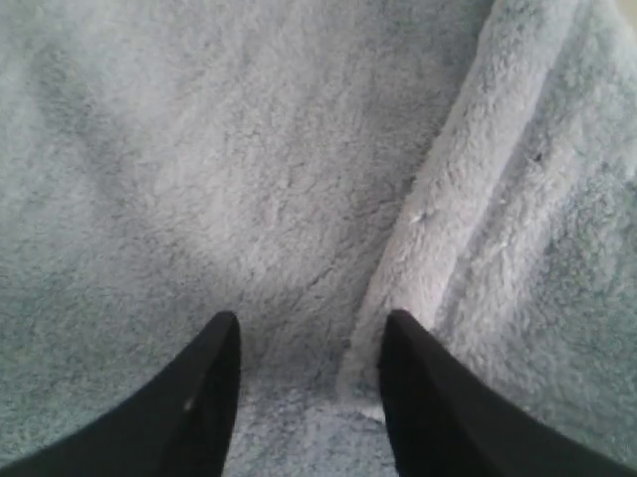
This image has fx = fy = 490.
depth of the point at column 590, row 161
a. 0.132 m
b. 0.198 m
a
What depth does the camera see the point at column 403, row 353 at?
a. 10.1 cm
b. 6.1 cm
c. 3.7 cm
a
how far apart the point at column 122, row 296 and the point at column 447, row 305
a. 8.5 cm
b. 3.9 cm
a
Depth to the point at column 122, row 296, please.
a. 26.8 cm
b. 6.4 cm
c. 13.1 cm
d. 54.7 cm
c
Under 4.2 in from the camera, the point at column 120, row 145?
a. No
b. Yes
a
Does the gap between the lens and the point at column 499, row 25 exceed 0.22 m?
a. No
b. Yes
a
